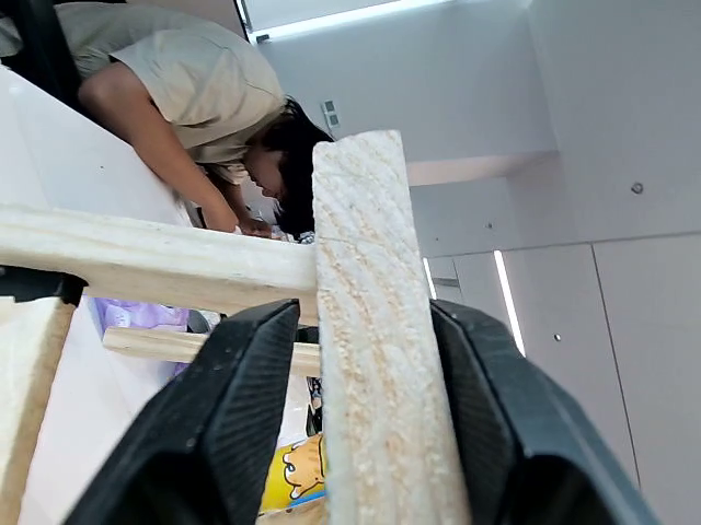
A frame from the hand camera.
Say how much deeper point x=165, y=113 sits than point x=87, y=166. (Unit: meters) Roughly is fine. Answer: 0.20 metres
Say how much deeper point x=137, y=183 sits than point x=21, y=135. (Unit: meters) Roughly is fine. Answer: 0.21 metres
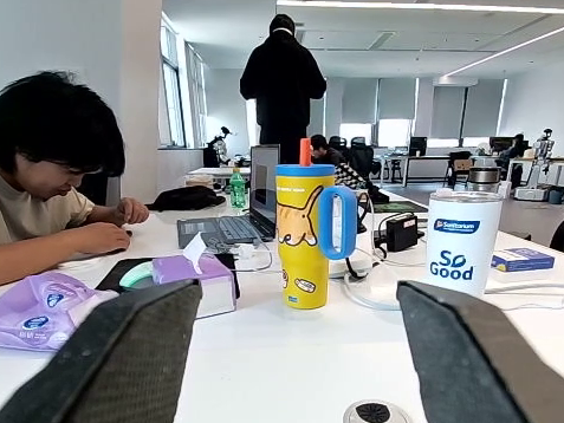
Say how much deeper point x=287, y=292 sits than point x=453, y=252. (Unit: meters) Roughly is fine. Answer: 0.09 metres
